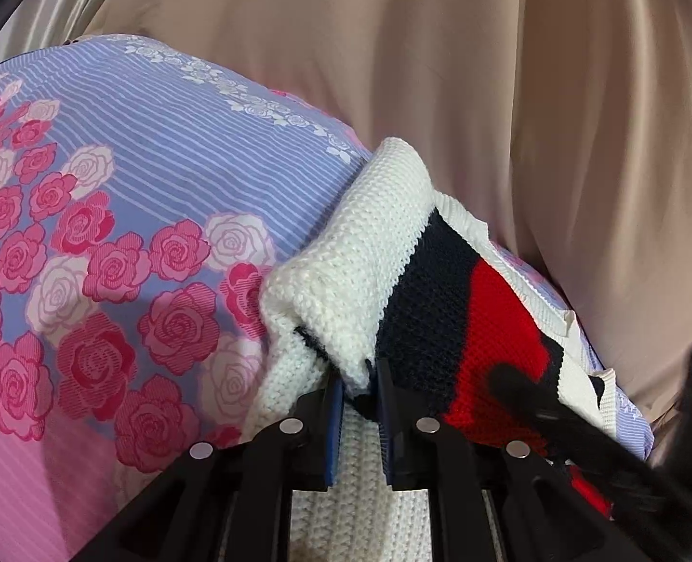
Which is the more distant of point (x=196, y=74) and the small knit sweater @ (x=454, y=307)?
Point (x=196, y=74)

